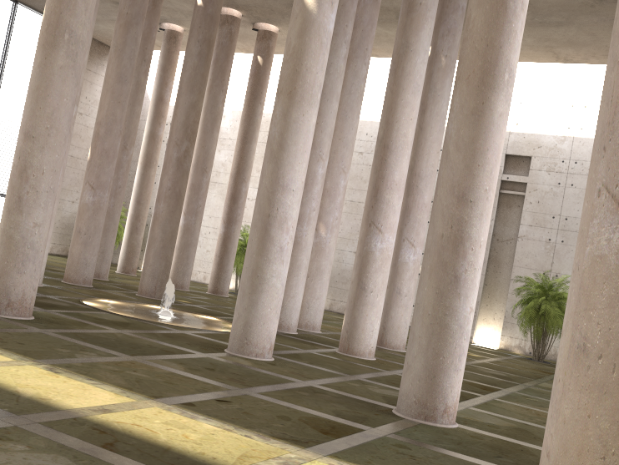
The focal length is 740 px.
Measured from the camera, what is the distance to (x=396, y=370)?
1503 centimetres

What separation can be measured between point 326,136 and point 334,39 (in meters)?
2.46

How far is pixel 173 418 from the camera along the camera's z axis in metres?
7.31

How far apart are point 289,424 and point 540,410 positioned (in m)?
6.75

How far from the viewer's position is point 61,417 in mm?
6511

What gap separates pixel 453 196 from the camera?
9939 mm

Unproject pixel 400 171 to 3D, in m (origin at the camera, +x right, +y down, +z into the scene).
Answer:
(1.98, -1.32, 16.15)

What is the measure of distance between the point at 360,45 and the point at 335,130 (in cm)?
244

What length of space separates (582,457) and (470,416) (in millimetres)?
4672

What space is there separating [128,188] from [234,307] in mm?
15747

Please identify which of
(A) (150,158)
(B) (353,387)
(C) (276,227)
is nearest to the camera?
(B) (353,387)

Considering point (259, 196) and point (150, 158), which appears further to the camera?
point (150, 158)

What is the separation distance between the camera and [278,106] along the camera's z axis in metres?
12.9

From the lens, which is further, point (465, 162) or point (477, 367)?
point (477, 367)

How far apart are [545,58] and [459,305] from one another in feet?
63.0

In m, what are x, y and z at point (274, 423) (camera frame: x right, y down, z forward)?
(-0.37, 2.06, 7.98)

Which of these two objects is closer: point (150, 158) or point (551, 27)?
point (551, 27)

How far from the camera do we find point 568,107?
2799 cm

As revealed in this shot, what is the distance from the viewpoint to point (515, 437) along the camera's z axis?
33.0ft

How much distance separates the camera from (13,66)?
3137cm

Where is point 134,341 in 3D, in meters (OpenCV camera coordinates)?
(-2.84, 1.77, 11.91)

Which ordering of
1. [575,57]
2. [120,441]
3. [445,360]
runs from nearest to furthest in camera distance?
[120,441] < [445,360] < [575,57]

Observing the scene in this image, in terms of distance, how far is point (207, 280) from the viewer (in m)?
34.1
